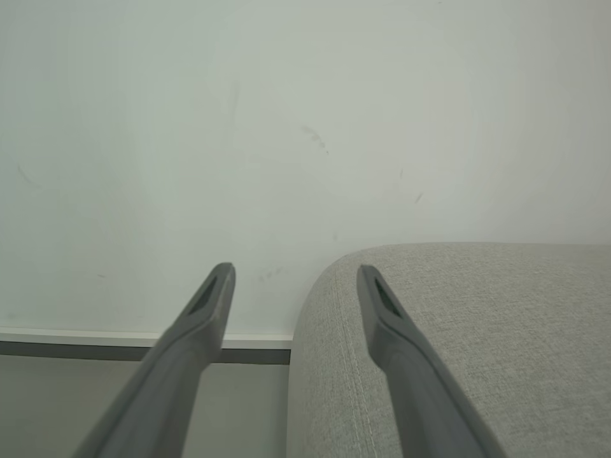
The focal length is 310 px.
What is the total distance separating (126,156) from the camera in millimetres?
431

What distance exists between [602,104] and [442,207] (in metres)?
0.24

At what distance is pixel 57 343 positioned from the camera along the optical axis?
547 millimetres

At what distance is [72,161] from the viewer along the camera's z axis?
0.43m

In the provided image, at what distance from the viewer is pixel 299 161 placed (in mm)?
443

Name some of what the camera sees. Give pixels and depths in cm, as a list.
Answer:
- pale wall (275, 126): 42.3 cm

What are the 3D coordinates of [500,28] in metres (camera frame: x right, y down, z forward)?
(0.234, -0.242, 0.385)

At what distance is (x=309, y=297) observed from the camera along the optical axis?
1.117ft

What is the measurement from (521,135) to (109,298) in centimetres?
69.7

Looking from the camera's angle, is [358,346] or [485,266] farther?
[485,266]

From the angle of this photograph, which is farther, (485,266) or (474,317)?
(485,266)

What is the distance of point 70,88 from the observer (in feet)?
1.29

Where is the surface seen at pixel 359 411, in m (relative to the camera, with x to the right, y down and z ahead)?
(0.032, 0.109, 0.177)

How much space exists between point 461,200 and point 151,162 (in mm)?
455

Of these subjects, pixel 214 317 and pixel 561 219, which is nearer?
pixel 214 317

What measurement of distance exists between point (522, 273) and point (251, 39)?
15.11 inches

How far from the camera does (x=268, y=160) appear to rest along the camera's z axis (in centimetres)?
44.1

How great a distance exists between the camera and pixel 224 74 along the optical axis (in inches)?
15.62
